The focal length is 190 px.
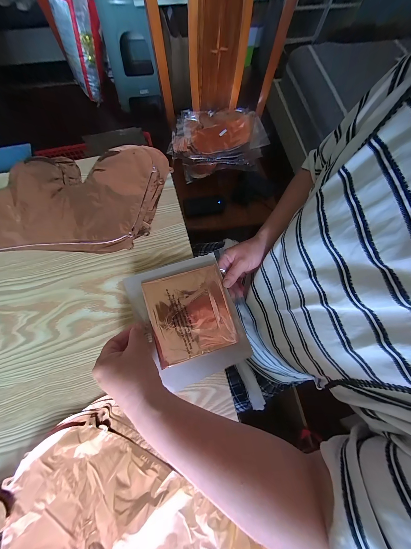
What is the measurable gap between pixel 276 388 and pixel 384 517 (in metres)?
0.350

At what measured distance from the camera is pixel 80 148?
28.43 inches

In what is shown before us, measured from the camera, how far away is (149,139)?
74.2 centimetres

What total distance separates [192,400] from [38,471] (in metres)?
0.224

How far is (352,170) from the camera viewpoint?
202mm

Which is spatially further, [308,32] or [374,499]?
[308,32]

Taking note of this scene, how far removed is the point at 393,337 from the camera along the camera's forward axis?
0.516 feet

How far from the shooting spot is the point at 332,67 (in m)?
1.295

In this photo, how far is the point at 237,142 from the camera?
0.699 meters

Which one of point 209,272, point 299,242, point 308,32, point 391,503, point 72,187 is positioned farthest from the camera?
point 308,32

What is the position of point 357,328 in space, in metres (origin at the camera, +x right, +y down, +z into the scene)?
(0.149, 0.053, 0.184)

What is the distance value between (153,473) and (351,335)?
12.75 inches

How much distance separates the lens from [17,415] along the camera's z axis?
11.11 inches

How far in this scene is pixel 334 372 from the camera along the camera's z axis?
215 millimetres

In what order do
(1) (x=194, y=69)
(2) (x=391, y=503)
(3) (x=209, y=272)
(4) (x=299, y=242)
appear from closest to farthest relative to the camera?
(2) (x=391, y=503)
(4) (x=299, y=242)
(3) (x=209, y=272)
(1) (x=194, y=69)

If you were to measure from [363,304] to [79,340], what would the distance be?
389 millimetres

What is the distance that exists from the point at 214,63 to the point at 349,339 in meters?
0.921

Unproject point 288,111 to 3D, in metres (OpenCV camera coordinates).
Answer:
(0.646, -1.260, 1.454)

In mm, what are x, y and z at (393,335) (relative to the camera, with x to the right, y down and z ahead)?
(159, 52, 158)

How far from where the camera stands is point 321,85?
1.375 metres

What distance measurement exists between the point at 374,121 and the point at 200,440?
365 millimetres

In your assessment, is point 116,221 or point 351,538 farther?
point 116,221
